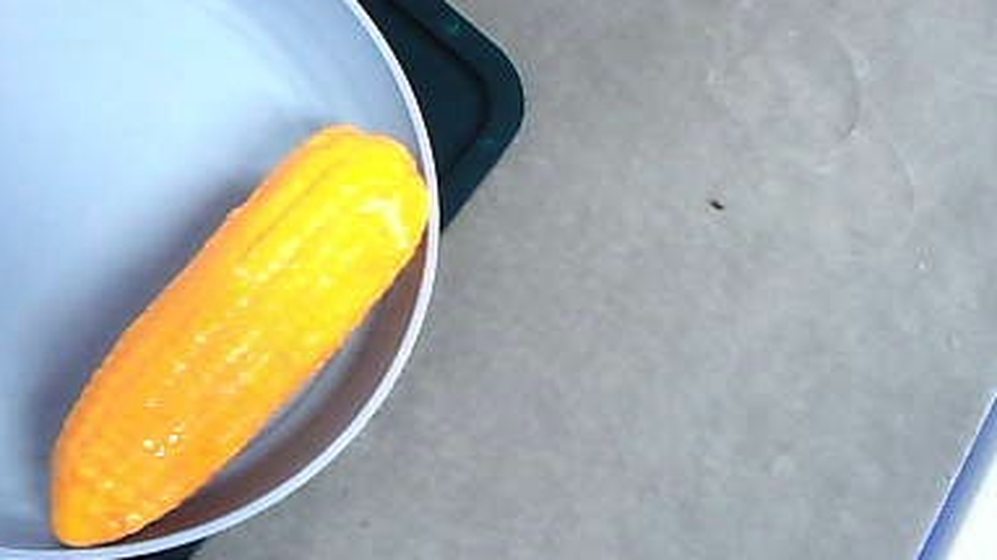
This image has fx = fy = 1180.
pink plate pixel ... Not in frame
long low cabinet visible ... No
corn in frame ... Yes
